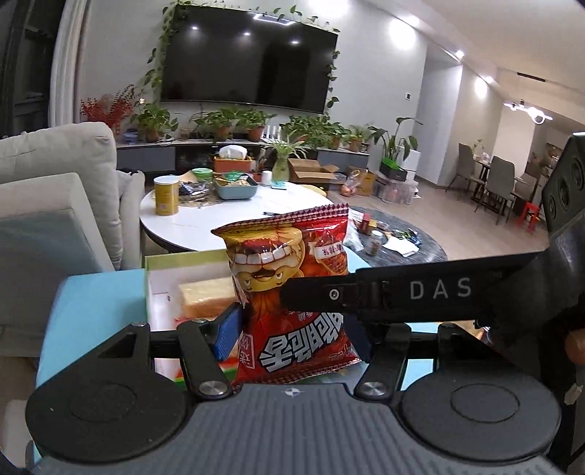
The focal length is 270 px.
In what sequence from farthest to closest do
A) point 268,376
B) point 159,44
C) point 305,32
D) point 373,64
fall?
point 373,64
point 305,32
point 159,44
point 268,376

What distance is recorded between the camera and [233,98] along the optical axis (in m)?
2.140

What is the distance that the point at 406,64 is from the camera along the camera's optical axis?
2647 mm

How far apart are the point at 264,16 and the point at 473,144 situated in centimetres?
401.7

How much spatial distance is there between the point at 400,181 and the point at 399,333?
2842mm

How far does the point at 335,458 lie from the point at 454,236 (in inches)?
112.50

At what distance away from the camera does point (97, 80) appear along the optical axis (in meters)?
1.524

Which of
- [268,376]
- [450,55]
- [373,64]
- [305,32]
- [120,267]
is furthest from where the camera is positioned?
[450,55]

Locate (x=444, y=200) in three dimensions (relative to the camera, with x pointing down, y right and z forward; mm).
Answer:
(-640, 2203, 3520)

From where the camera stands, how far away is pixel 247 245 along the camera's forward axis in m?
0.140

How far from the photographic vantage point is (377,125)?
2.931 meters

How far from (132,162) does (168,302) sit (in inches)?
80.68

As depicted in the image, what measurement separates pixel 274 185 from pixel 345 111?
197.7 cm

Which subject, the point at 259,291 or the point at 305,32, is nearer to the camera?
the point at 259,291

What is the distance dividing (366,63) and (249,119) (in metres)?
1.503

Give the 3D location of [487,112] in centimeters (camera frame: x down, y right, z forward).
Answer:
(-243.8, 357.7, 365.5)

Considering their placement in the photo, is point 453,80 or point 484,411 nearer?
point 484,411

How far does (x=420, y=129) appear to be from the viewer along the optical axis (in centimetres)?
378.0

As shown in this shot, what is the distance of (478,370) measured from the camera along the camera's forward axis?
59 mm

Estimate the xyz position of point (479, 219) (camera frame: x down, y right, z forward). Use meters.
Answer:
(-0.344, 2.563, 3.133)

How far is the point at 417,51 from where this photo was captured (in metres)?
2.610

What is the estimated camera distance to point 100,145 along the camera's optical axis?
0.368 meters

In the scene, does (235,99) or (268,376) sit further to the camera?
(235,99)
